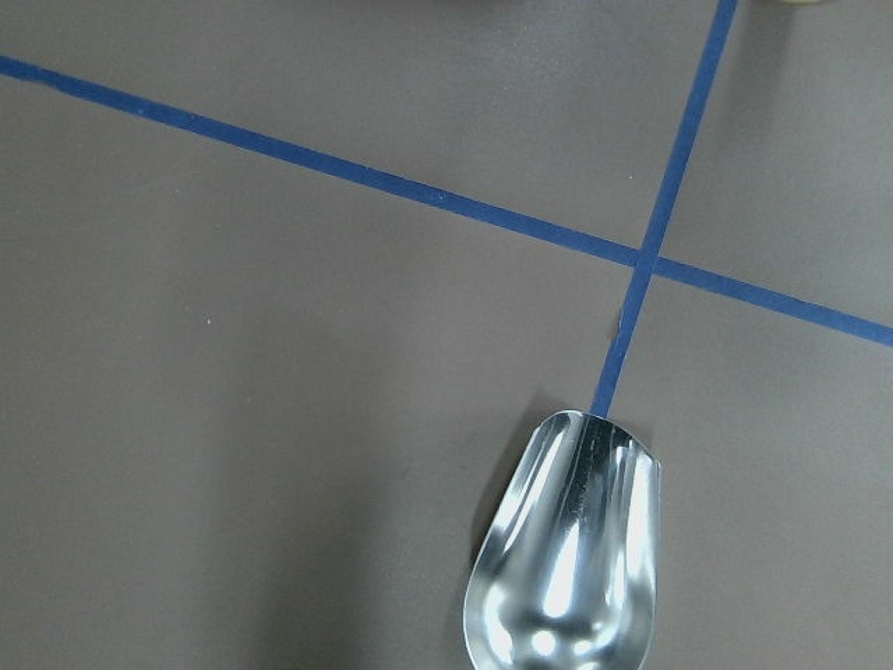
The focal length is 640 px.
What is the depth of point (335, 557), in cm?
35.8
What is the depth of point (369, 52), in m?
0.35
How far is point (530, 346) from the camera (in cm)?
35.7
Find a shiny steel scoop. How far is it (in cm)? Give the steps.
Location: (560, 596)
Edges: (486, 538), (656, 546)
Span in the image = sqrt((656 - 486)^2 + (546 - 538)^2) = 170 px
Real span ≈ 9.1 cm
Distance from the camera = focal length * real span / span in the image = 640 * 9.1 / 170 = 34.3 cm
